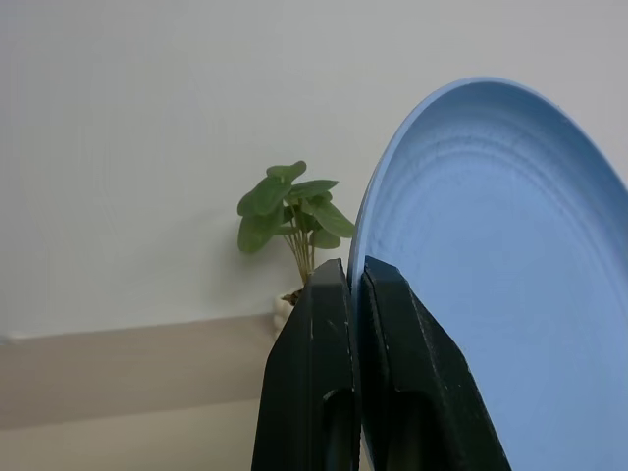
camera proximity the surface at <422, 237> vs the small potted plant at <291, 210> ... the surface at <422, 237>
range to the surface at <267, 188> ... 48.3cm
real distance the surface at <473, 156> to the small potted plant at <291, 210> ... 38.2cm
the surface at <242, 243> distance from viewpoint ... 49.0cm
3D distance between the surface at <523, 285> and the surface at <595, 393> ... 5.5cm
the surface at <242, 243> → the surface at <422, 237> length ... 37.5cm
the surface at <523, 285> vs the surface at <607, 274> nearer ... the surface at <523, 285>
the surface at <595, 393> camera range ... 16.0cm
